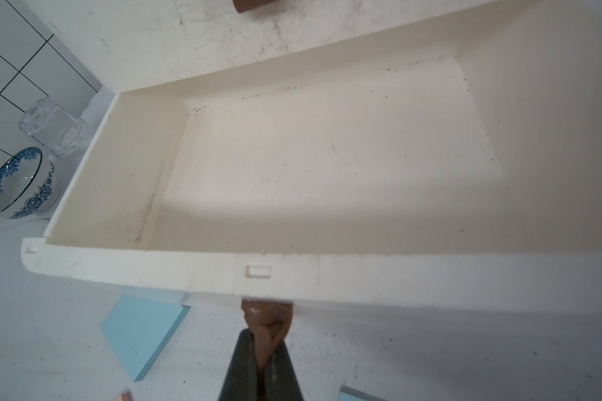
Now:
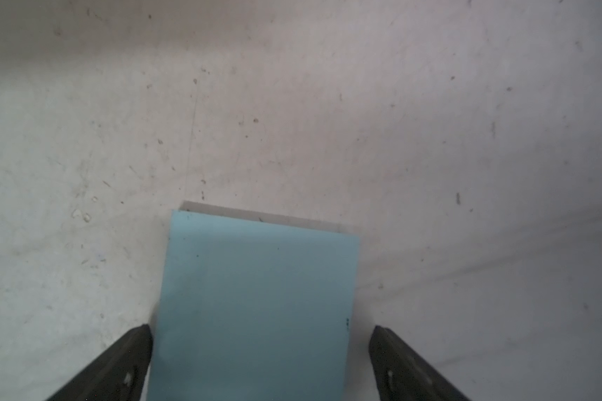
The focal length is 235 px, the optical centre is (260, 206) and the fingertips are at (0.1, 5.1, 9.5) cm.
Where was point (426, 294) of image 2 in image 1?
out of view
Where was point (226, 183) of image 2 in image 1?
[370, 373]
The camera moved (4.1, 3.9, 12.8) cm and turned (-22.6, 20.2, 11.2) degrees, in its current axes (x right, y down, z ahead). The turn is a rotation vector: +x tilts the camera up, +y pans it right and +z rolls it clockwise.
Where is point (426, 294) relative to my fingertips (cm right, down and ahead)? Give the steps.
Match in image 1: out of view, so can't triangulate
Depth ≈ 9.8 cm
Right of the camera ≈ 7.0 cm
Down from the camera ≈ 3.4 cm
Offset = (right, down, depth) − fingertips = (7.0, 3.4, 9.8) − (0.1, 5.1, 9.5) = (6.9, -1.7, 0.3) cm
Between the fingers? no
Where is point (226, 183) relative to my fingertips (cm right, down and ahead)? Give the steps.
Match in image 1: (370, 373)
Lens distortion: small
With the camera's turn undone = (370, 373) rotated by (22.6, -20.2, -11.2) degrees = (286, 240)
Shift in x = 286 − 226 = 60 px
Pixels from centre = 286 − 260 = 26 px
Depth = (focal length × move right − pixels from centre × move ahead) / shift = (235 × 4.1 − 26 × 12.8) / 60 = (963.5 − 332.8) / 60 = 630.7 / 60 = 10.5 cm
Right of the camera = (x − centre x) × depth / focal length = (226 − 260) × 10.5 / 235 = -1.5 cm
Down from the camera = (y − centre y) × depth / focal length = (183 − 206) × 10.5 / 235 = -1.0 cm
Offset = (right, down, depth) − fingertips = (-1.5, -1.0, 10.5) − (0.1, 5.1, 9.5) = (-1.6, -6.1, 1.0) cm
Between the fingers? no
